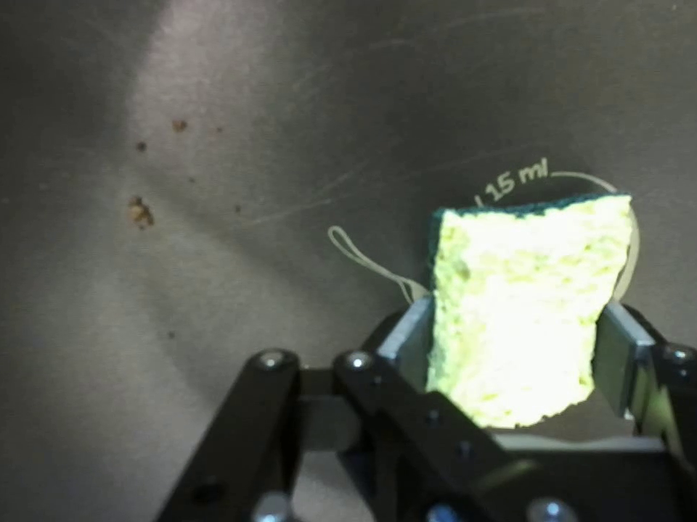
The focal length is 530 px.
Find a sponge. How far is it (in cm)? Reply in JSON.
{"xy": [529, 304], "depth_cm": 14.1}
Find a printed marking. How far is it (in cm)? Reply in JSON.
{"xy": [517, 180], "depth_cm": 14.7}
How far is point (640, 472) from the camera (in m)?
0.09
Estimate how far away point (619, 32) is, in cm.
13.1
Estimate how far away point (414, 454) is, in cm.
9.2
